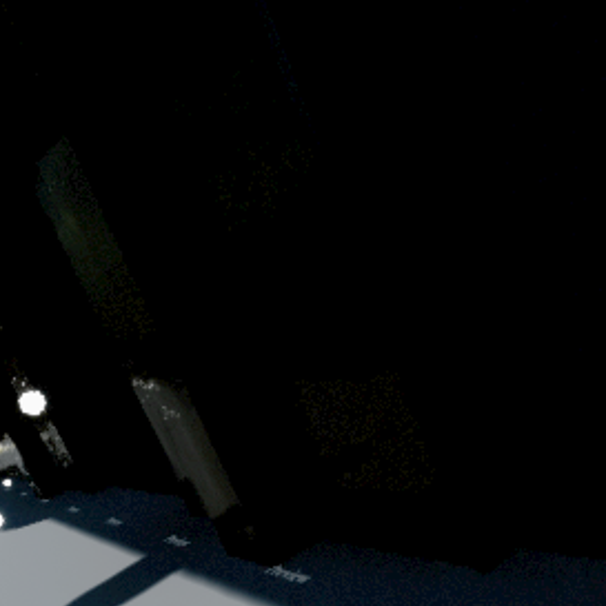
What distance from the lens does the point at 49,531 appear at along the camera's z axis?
10903mm

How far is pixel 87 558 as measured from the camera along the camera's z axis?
840cm

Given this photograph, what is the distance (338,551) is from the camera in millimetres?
5398

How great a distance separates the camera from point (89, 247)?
20.0 ft

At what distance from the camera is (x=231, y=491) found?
5.69 metres

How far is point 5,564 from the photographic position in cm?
988
